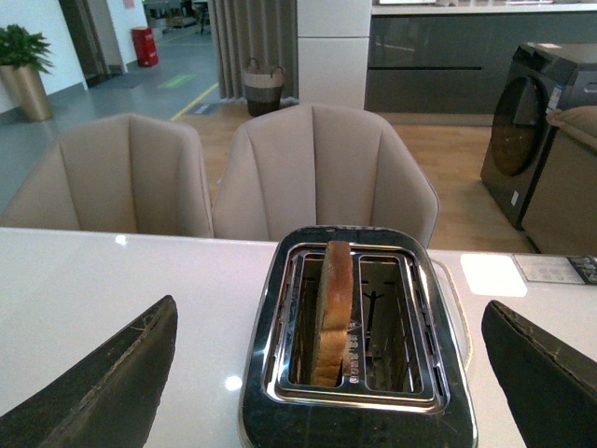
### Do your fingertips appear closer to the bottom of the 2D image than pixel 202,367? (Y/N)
N

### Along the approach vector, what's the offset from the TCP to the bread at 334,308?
12.3 centimetres

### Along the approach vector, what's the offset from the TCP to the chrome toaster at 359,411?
6.6 centimetres

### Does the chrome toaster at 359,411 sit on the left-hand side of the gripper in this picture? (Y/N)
N

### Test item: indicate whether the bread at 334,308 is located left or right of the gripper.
right

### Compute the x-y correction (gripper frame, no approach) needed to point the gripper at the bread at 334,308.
right 1.7 centimetres, down 11.1 centimetres

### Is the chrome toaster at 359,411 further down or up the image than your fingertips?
down

